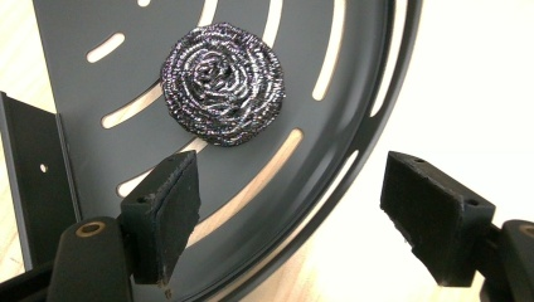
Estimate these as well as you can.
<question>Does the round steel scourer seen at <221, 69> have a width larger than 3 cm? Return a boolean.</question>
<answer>true</answer>
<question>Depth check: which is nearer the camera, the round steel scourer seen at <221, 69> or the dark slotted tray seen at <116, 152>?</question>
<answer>the round steel scourer</answer>
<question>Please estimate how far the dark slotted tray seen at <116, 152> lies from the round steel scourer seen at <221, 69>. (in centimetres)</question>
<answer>~8.3 cm</answer>
